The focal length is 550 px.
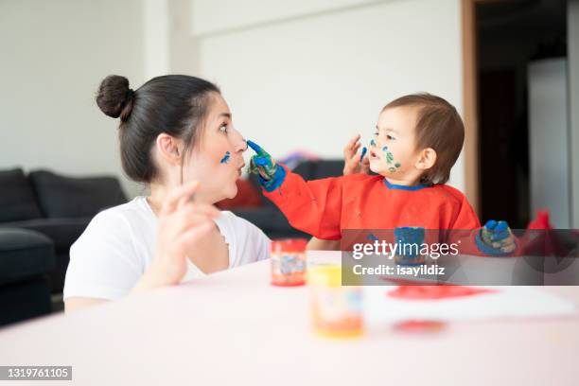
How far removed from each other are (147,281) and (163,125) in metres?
0.51

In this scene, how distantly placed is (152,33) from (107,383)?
5.29 meters

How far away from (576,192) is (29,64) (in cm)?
464

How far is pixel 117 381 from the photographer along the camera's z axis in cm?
49

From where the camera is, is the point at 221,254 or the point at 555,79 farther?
the point at 555,79

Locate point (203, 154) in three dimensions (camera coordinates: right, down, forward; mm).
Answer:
(-194, -87, 1254)

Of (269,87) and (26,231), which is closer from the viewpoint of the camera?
(26,231)

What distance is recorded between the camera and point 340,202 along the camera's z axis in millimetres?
1506

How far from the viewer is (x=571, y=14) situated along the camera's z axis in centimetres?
464

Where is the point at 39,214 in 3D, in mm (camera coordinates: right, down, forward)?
(-1866, 159, 4117)

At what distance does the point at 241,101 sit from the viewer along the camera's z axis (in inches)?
209

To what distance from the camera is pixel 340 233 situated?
1523mm

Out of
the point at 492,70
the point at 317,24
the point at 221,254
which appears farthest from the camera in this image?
the point at 492,70

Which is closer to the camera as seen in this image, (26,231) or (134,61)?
(26,231)

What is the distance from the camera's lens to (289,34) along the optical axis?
5004 mm

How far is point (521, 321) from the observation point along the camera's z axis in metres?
0.65

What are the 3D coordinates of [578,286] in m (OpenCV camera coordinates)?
(0.47, 0.15, 0.89)

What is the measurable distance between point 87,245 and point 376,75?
388cm

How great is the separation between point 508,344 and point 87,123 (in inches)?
189

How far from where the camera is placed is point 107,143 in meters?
5.05

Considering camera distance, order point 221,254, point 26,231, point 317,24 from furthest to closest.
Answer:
point 317,24 > point 26,231 > point 221,254

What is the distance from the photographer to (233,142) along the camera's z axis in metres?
1.27

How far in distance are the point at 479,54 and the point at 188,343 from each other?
7.67 metres
